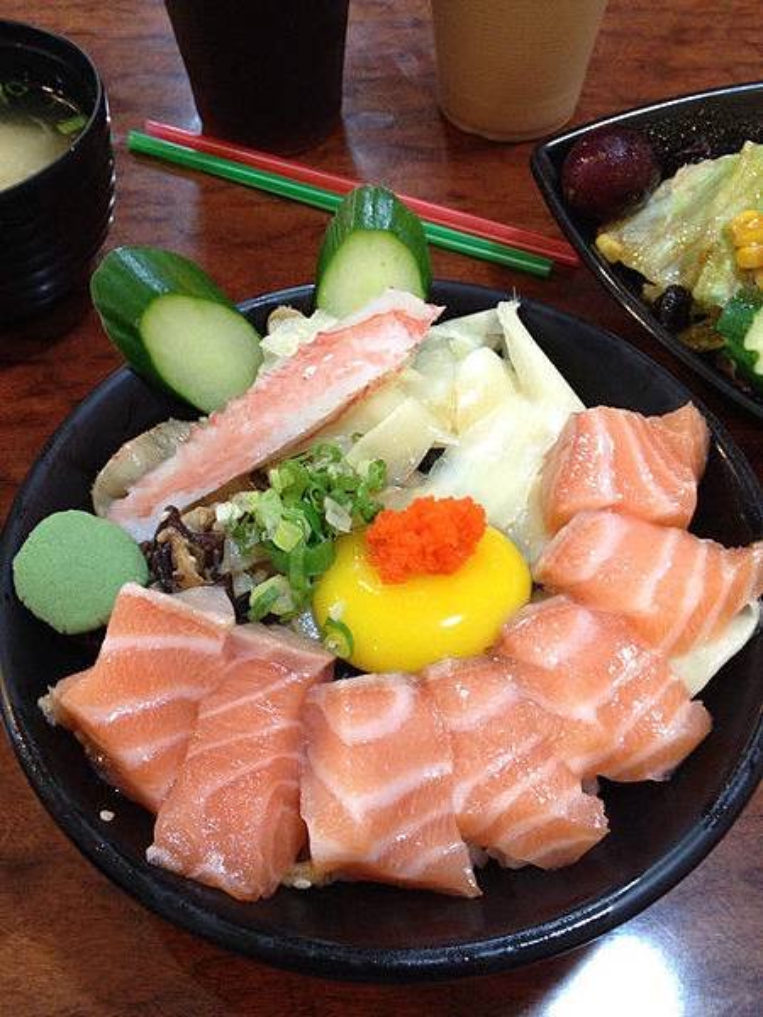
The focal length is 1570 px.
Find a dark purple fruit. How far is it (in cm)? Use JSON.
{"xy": [609, 173], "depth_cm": 47.9}
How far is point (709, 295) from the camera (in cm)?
46.2
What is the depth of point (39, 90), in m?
0.51
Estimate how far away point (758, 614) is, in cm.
38.4
